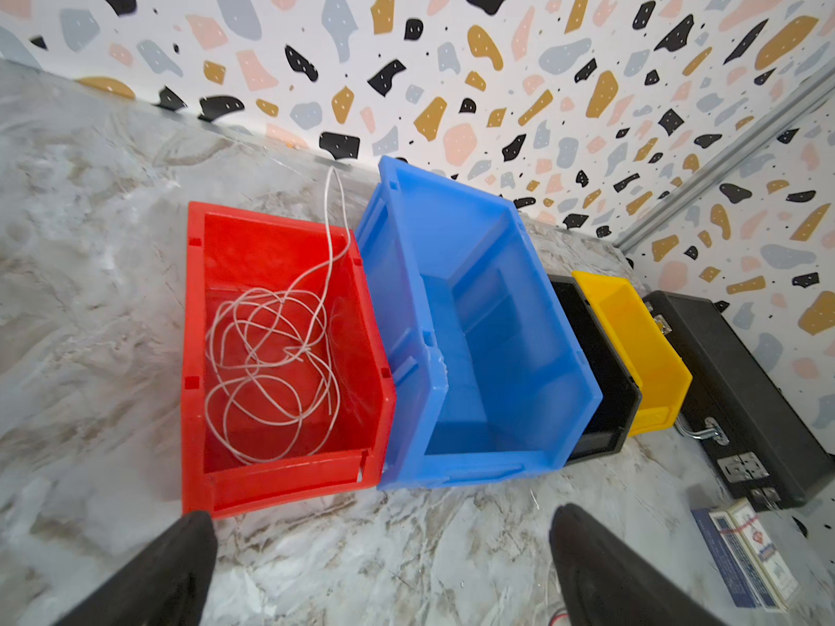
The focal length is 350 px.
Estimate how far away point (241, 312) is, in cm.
28.9
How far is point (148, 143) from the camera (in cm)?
34.5
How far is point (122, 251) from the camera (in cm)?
27.8
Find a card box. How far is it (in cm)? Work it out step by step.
Location: (749, 558)
Opposite edges: (720, 571), (774, 543)
Size in pixels = √((774 − 720)² + (571 − 543)²) = 61 px
Real size ≈ 6.6 cm
Distance from the camera = focal length × real size / size in pixels = 350 × 6.6 / 61 = 37.9 cm
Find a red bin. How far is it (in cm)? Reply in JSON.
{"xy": [191, 325], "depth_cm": 19.3}
